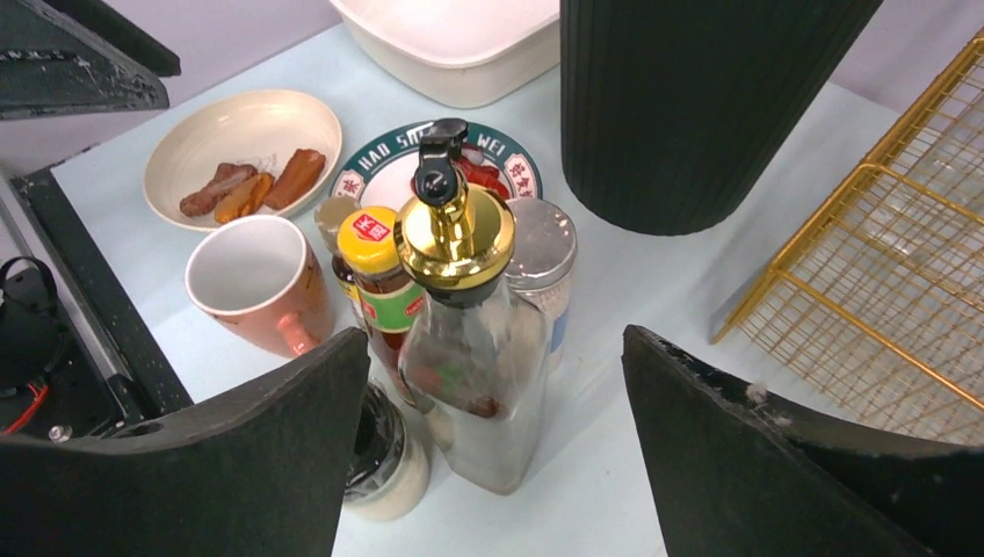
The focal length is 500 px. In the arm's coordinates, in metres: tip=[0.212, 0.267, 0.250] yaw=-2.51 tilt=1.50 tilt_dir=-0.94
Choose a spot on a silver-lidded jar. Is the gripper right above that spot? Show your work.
Silver-lidded jar: pixel (541, 266)
Where the gripper would land: (504, 409)
Offset right in the image ≈ 0.019 m
Offset up in the image ≈ 0.087 m
Image right, in the arm's axes = (cos(yaw), sin(yaw)) = (cos(-2.51), sin(-2.51)) = (-0.807, -0.590)
Image up, in the arm's axes = (-sin(yaw), cos(yaw)) = (0.590, -0.807)
Move = offset right × image right + offset up × image up = 0.019 × (-0.807, -0.590) + 0.087 × (0.590, -0.807) = (0.036, -0.081) m
Goal = tip + move = (0.212, 0.267) + (0.036, -0.081) = (0.248, 0.186) m
Distance to move = √(0.036² + (-0.081)²) = 0.089 m
Lined up (within 0.02 m)? 0.089 ≥ 0.02, so no
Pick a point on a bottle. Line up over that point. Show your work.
Bottle: pixel (472, 356)
Where the gripper would land: (504, 409)
Offset right in the image ≈ -0.009 m
Offset up in the image ≈ 0.009 m
Image right, in the arm's axes = (cos(yaw), sin(yaw)) = (cos(-2.51), sin(-2.51)) = (-0.807, -0.590)
Image up, in the arm's axes = (-sin(yaw), cos(yaw)) = (0.590, -0.807)
Move = offset right × image right + offset up × image up = -0.009 × (-0.807, -0.590) + 0.009 × (0.590, -0.807) = (0.013, -0.002) m
Goal = tip + move = (0.212, 0.267) + (0.013, -0.002) = (0.225, 0.265) m
Distance to move = √(0.013² + (-0.002)²) = 0.013 m
Lined up already (within 0.02 m)? 0.013 < 0.02, so yes
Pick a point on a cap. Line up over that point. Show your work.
Cap: pixel (367, 246)
Where the gripper would land: (504, 409)
Offset right in the image ≈ -0.060 m
Offset up in the image ≈ 0.071 m
Image right, in the arm's axes = (cos(yaw), sin(yaw)) = (cos(-2.51), sin(-2.51)) = (-0.807, -0.590)
Image up, in the arm's axes = (-sin(yaw), cos(yaw)) = (0.590, -0.807)
Move = offset right × image right + offset up × image up = -0.060 × (-0.807, -0.590) + 0.071 × (0.590, -0.807) = (0.090, -0.022) m
Goal = tip + move = (0.212, 0.267) + (0.090, -0.022) = (0.302, 0.245) m
Distance to move = √(0.090² + (-0.022)²) = 0.093 m
Lined up already (within 0.02 m)? 0.093 ≥ 0.02, so no
